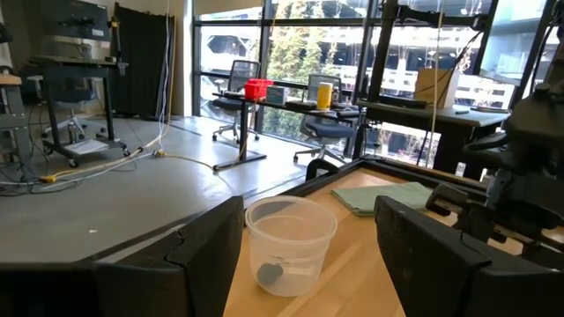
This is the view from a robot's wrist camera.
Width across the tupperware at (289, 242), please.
9.1 cm
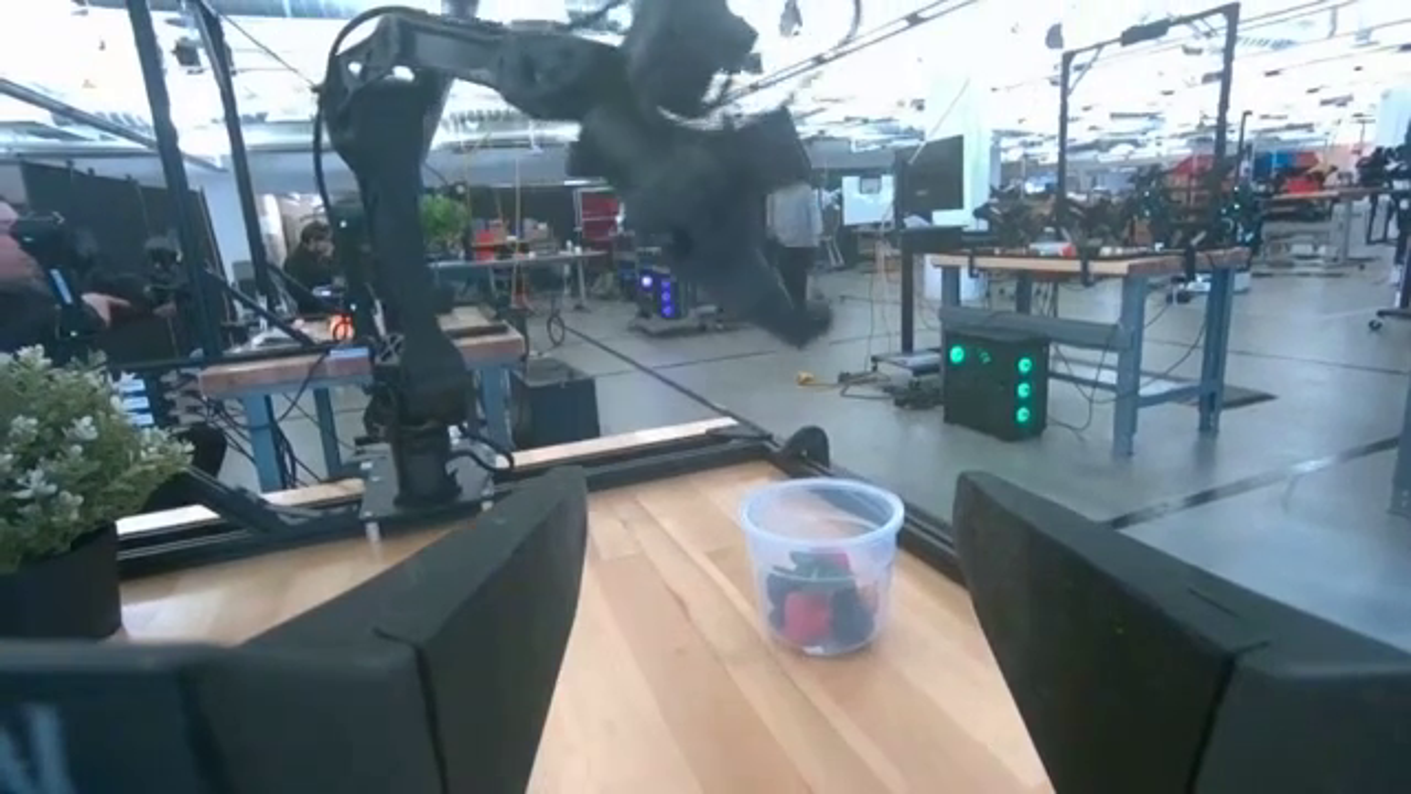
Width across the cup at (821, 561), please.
8.3 cm
